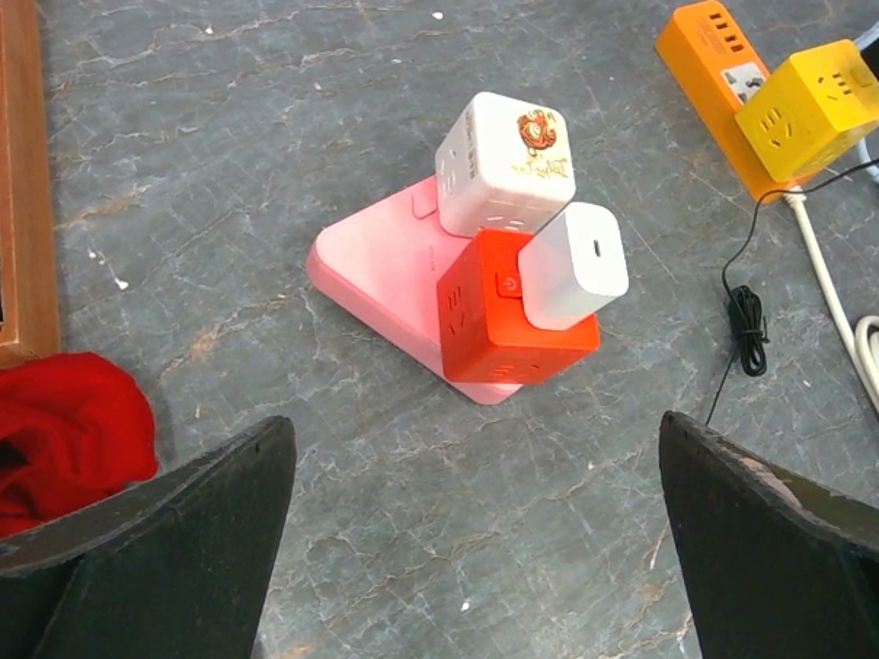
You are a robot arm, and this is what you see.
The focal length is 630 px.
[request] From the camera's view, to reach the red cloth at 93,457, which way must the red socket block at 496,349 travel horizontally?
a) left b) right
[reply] a)
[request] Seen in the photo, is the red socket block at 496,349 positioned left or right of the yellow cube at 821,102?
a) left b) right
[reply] a)
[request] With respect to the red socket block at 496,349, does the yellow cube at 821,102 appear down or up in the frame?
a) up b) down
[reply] a)
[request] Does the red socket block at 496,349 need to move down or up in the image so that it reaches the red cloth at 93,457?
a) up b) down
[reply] b)
